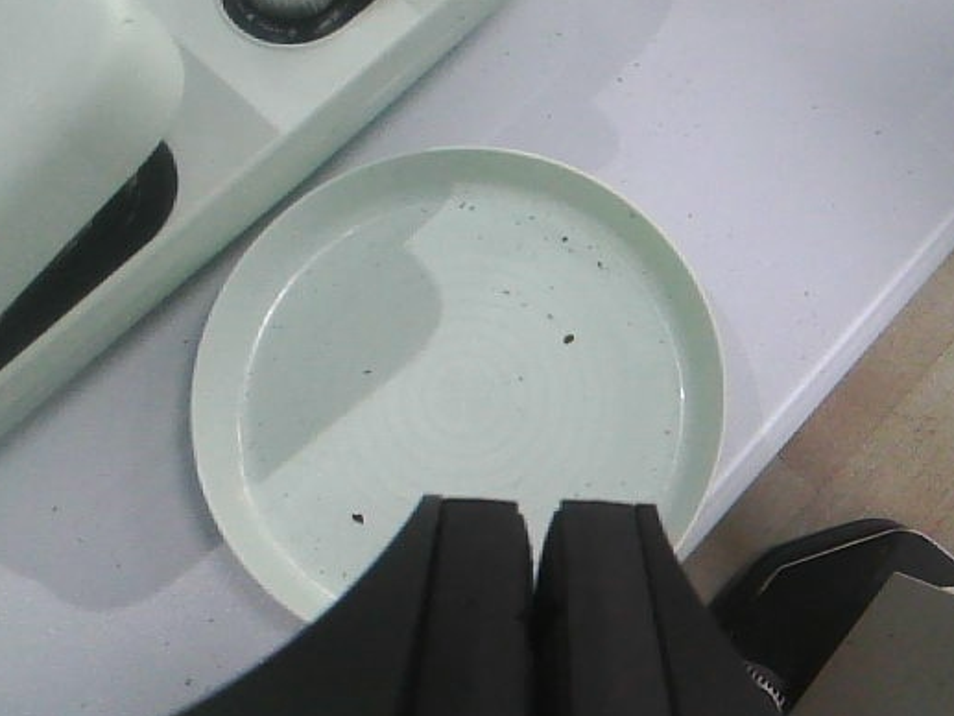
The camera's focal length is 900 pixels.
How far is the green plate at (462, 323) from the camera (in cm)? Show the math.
Real size ≈ 18.3 cm
Edge pixels: (192, 420), (709, 315)
Apparent size = sqrt((709 - 192)^2 + (420 - 315)^2) = 528 px
Distance = focal length * real size / apparent size = 900 * 18.3 / 528 = 31.2 cm
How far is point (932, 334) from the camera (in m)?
1.18
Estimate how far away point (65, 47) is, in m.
0.23
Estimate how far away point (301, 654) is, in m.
0.08
